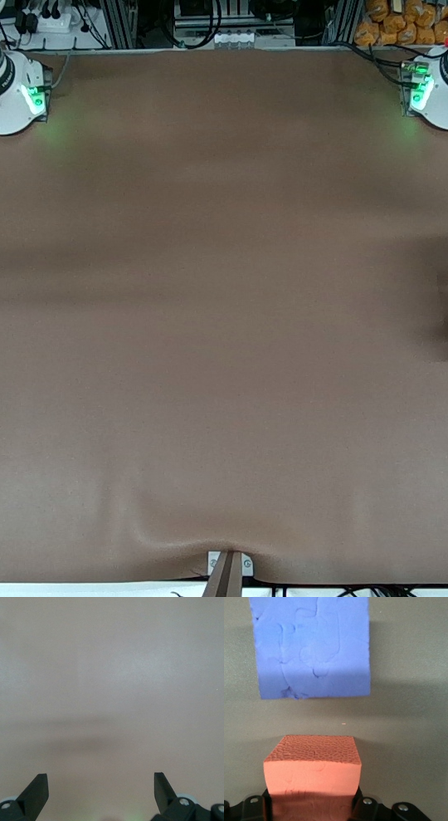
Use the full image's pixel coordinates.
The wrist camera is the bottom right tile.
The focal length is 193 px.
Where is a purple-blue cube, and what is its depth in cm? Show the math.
Position in the image: (313, 646)
Edges: (255, 648), (368, 645)
Size in pixels = sqrt((368 - 255)**2 + (648 - 645)**2) = 113 px
Physical size ~ 5.9 cm
Distance from the camera = focal length * physical size / size in pixels = 193 * 5.9 / 113 = 10.1 cm
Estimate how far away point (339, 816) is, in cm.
12.3
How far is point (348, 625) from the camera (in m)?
0.098
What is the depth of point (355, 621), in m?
0.098
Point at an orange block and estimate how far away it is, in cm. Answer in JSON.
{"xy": [311, 763], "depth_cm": 11.5}
